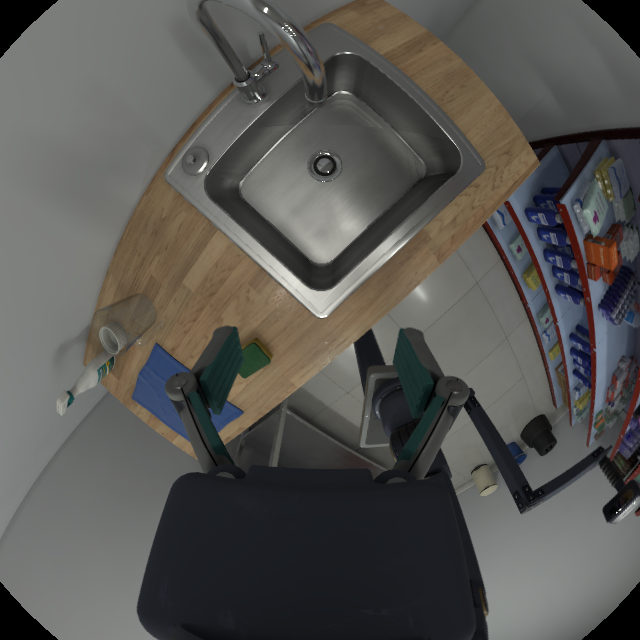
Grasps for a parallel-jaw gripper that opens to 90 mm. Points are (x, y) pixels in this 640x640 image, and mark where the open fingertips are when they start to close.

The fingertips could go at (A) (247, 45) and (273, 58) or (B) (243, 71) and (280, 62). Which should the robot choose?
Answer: B

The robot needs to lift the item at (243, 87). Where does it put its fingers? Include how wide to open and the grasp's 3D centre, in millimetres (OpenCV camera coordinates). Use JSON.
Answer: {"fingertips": [[244, 75], [268, 87]], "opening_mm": 64, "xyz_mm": [-120, -448, 304]}

